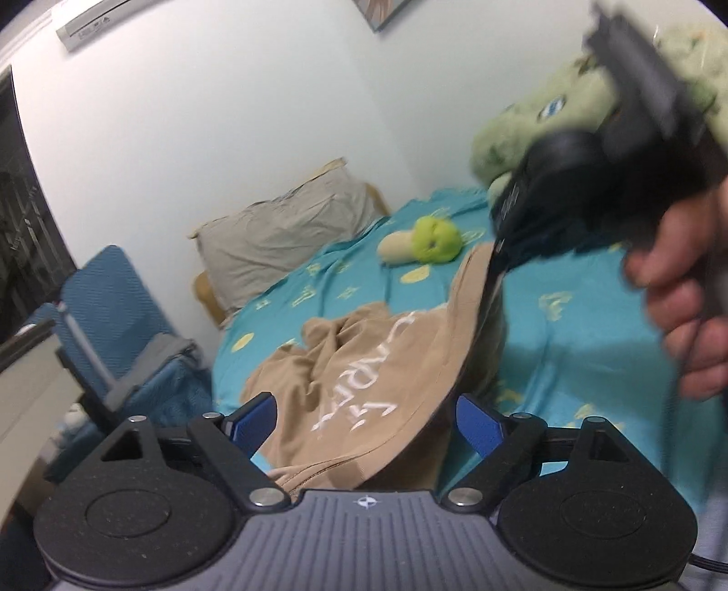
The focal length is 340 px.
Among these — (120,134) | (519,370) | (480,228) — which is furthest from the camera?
(120,134)

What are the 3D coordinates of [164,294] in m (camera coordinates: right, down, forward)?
(-0.833, -0.091, 1.222)

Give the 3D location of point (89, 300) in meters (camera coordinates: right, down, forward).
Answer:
(-1.136, -0.068, 1.043)

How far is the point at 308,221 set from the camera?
117.0cm

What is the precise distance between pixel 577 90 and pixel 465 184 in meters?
0.93

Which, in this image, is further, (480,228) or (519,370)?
(480,228)

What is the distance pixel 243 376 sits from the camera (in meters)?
0.65

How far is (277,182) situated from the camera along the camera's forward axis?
1293 mm

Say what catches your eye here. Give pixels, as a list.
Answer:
- tan sweatshirt [364,387]

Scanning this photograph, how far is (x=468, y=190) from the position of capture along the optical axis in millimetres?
1174

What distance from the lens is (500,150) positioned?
535 millimetres

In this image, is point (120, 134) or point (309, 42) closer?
point (120, 134)

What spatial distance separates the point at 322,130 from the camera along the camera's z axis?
4.316 feet

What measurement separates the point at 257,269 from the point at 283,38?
1.11 metres

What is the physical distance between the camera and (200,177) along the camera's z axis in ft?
3.85

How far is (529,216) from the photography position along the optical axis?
159 millimetres

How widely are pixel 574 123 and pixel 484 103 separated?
2.332 ft

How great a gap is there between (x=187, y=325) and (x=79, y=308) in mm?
510
